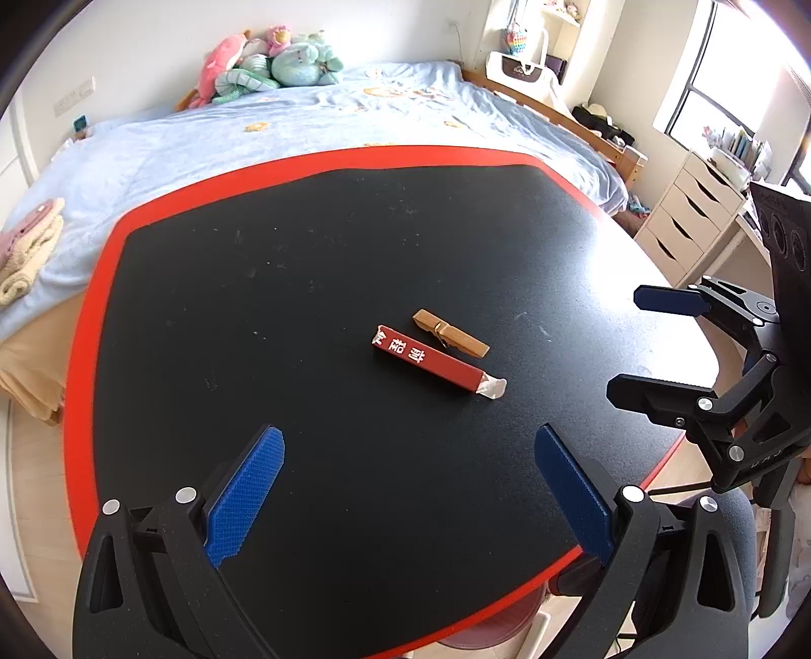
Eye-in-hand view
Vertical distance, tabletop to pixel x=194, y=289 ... 0 cm
